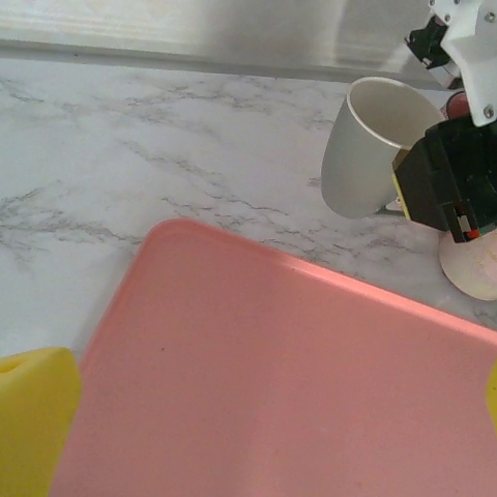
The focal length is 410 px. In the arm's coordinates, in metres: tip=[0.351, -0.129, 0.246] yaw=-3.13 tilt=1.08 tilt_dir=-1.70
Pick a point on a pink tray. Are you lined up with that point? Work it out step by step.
Pink tray: pixel (250, 372)
Spot straight below the gripper: (199, 451)
Error right in the image ≈ 0.034 m
Error up in the image ≈ 0.060 m
Image right, in the arm's axes = (cos(yaw), sin(yaw)) = (cos(-3.13), sin(-3.13)) = (-1.000, -0.012)
Image up, in the arm's axes = (-sin(yaw), cos(yaw)) = (0.012, -1.000)
Move = error right × image right + error up × image up = 0.034 × (-1.000, -0.012) + 0.060 × (0.012, -1.000) = (-0.033, -0.060) m
New position = tip + move = (0.351, -0.129) + (-0.033, -0.060) = (0.318, -0.189) m
Length of the move = √((-0.033)² + (-0.060)²) = 0.068 m
Lined up (within 0.02 m)? 0.068 ≥ 0.02, so no
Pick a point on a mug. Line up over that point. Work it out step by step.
Mug: pixel (385, 116)
Spot straight below the gripper: (199, 451)
Error right in the image ≈ 0.114 m
Error up in the image ≈ 0.243 m
Image right, in the arm's axes = (cos(yaw), sin(yaw)) = (cos(-3.13), sin(-3.13)) = (-1.000, -0.012)
Image up, in the arm's axes = (-sin(yaw), cos(yaw)) = (0.012, -1.000)
Move = error right × image right + error up × image up = 0.114 × (-1.000, -0.012) + 0.243 × (0.012, -1.000) = (-0.111, -0.244) m
New position = tip + move = (0.351, -0.129) + (-0.111, -0.244) = (0.240, -0.373) m
Length of the move = √((-0.111)² + (-0.244)²) = 0.268 m
Lined up before the move (within 0.02 m)? 0.268 ≥ 0.02, so no
